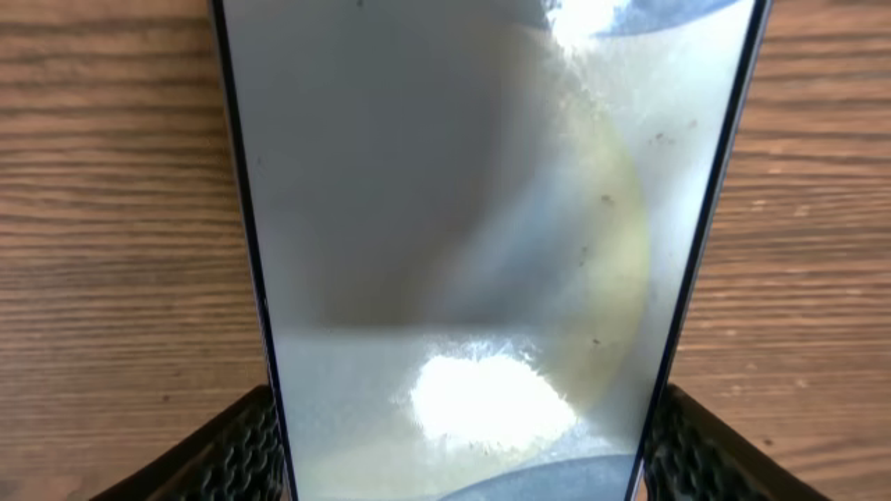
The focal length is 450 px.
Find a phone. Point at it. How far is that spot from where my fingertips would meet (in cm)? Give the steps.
Where the fingertips would meet: at (442, 411), depth ≈ 9.5 cm
Phone: at (483, 139), depth ≈ 7.2 cm
Ahead = object depth − fingertip depth = 7.2 − 9.5 = -2.3 cm
Right of the fingertips ≈ 0.7 cm
Down from the fingertips ≈ -5.1 cm
Straight-line distance = √(ahead² + right² + down²) = √((-2.3)² + 0.7² + (-5.1)²) = 5.6 cm
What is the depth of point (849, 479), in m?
0.18
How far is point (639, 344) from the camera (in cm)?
8.5
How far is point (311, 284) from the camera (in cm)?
8.1
